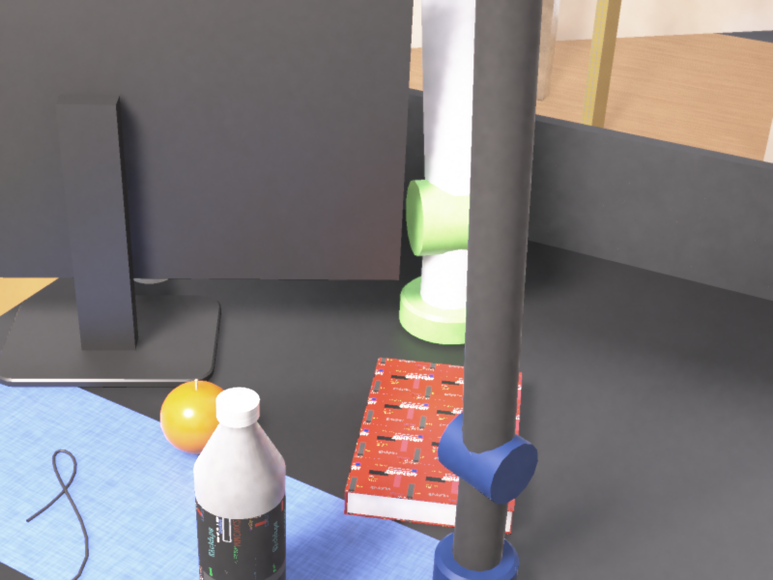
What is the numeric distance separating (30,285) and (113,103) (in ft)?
3.795

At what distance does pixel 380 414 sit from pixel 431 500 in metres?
0.130

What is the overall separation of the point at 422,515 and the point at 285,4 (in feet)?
1.563

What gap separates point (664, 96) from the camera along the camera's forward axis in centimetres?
435.2

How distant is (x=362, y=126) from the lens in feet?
3.711

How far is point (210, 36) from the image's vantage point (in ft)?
3.537

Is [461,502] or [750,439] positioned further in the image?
[750,439]

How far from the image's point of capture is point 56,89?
1095 mm

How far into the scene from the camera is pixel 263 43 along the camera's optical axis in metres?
1.084

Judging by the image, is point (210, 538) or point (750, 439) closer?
point (210, 538)

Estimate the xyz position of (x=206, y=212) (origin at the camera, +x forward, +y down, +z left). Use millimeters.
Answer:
(1168, -78, 180)

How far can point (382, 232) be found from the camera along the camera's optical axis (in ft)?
3.906

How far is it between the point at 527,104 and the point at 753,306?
0.746 metres

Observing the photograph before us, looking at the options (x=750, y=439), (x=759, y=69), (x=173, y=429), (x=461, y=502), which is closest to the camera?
(x=461, y=502)

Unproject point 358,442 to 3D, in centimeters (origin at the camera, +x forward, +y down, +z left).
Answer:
(106.8, 13.9, 2.5)

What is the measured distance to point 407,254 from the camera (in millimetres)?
1441

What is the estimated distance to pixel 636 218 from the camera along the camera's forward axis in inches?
55.49

